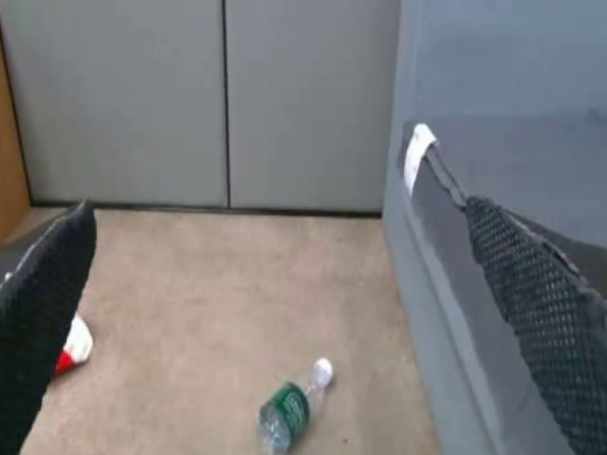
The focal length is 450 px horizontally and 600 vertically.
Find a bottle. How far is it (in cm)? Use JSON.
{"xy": [288, 411], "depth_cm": 65.2}
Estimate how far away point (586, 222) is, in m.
0.504
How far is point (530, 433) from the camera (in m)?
0.367
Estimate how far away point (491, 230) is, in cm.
10.6
